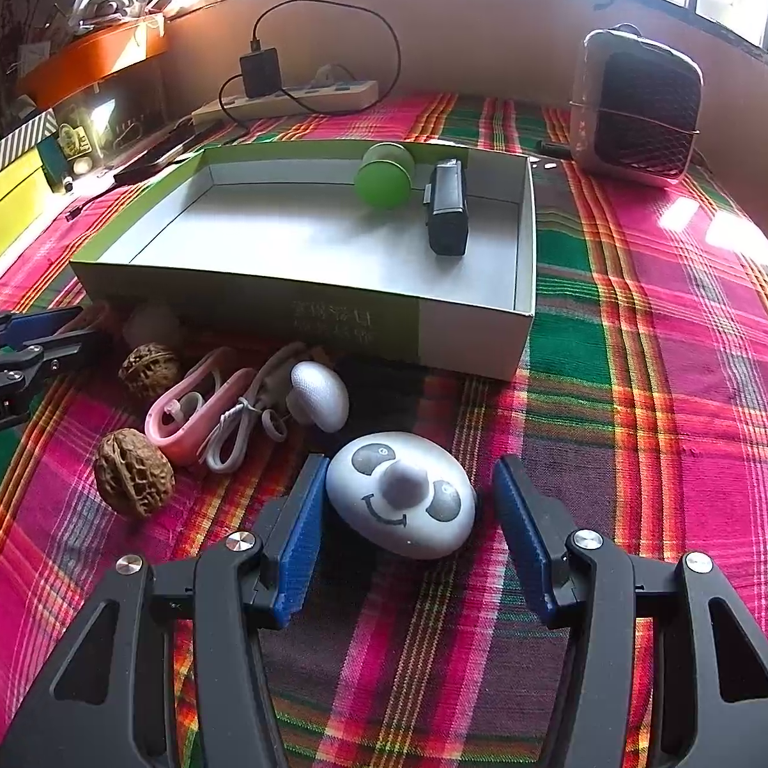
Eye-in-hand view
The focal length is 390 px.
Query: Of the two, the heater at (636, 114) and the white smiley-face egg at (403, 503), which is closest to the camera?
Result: the white smiley-face egg
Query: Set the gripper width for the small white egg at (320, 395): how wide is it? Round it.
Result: 0.02 m
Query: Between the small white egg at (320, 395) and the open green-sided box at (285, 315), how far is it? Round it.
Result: 0.05 m
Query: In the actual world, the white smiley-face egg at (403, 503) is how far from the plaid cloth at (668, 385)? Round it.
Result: 0.13 m
